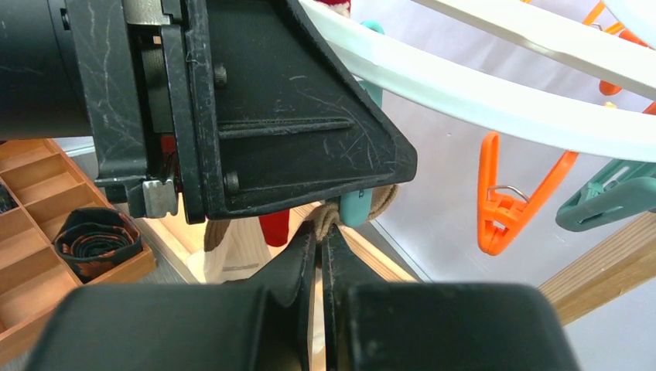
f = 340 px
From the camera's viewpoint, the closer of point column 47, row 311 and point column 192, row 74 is point column 192, row 74.
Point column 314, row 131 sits 10.6 centimeters from the camera.
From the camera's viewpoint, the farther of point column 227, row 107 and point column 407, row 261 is point column 407, row 261.
